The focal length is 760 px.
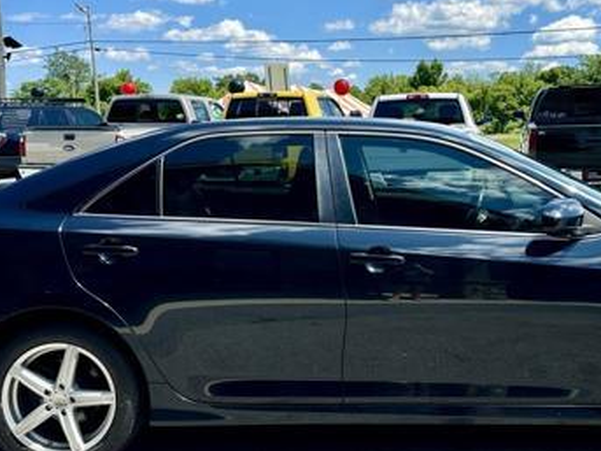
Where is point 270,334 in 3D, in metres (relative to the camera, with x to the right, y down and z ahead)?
(-0.12, 0.47, 3.36)

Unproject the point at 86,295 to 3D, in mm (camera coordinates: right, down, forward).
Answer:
(-907, 296, 3423)

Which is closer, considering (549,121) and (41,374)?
(41,374)

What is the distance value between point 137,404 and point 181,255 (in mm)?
702

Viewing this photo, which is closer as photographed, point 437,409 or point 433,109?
point 437,409

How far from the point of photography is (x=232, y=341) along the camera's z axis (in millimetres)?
3386

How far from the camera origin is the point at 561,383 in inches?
127

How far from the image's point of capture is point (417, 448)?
364 cm

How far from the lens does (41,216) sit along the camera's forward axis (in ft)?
11.6

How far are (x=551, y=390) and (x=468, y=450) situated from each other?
57cm

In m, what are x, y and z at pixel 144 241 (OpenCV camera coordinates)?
(-0.67, 0.06, 3.43)

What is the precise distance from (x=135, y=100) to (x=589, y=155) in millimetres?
8721

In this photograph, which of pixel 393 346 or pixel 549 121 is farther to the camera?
pixel 549 121

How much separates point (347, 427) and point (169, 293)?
48.3 inches

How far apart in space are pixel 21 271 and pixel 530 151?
7.93 meters

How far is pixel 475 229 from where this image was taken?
129 inches

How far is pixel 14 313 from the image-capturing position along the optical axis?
3481mm

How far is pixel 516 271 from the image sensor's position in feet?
10.4

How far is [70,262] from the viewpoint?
3.44 meters

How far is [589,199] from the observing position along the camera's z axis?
10.8 feet

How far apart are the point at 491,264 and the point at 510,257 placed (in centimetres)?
9
